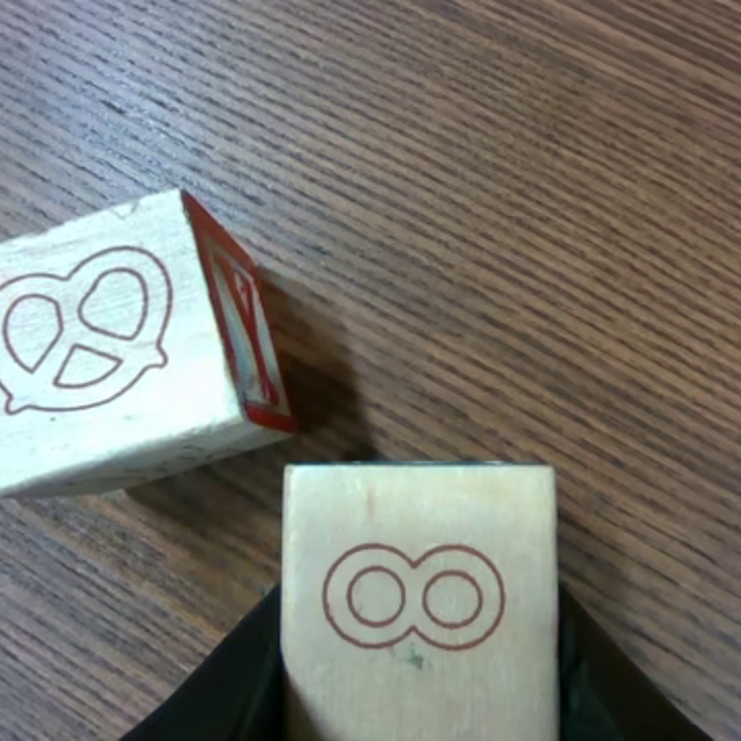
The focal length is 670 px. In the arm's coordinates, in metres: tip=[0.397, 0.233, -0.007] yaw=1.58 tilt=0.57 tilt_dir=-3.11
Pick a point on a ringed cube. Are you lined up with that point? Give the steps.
Ringed cube: at (416, 587)
Going straight down, the gripper lands at: (418, 613)
Gap right in the image ~ 0.000 m
Gap up in the image ~ 0.008 m
Image right, in the arm's axes = (cos(yaw), sin(yaw)) = (cos(1.58), sin(1.58)) = (-0.009, 1.000)
Image up, in the arm's axes = (-sin(yaw), cos(yaw)) = (-1.000, -0.009)
Move = gap right * image right + gap up * image up = 0.000 * (-0.009, 1.000) + 0.008 * (-1.000, -0.009) = (-0.008, 0.000) m
New position = tip + move = (0.397, 0.233) + (-0.008, 0.000) = (0.389, 0.233) m
Distance to move = sqrt((-0.008)**2 + 0.000**2) = 0.008 m
Lined up (within 0.02 m)? 0.008 < 0.02, so yes
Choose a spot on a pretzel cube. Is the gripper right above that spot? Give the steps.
Pretzel cube: at (106, 371)
Going straight down, the gripper lands at: (418, 613)
Gap right in the image ~ -0.035 m
Gap up in the image ~ 0.031 m
Image right, in the arm's axes = (cos(yaw), sin(yaw)) = (cos(1.58), sin(1.58)) = (-0.009, 1.000)
Image up, in the arm's axes = (-sin(yaw), cos(yaw)) = (-1.000, -0.009)
Move = gap right * image right + gap up * image up = -0.035 * (-0.009, 1.000) + 0.031 * (-1.000, -0.009) = (-0.031, -0.035) m
New position = tip + move = (0.397, 0.233) + (-0.031, -0.035) = (0.366, 0.198) m
Distance to move = sqrt((-0.031)**2 + (-0.035)**2) = 0.047 m
Lined up (within 0.02 m)? 0.047 >= 0.02, so no
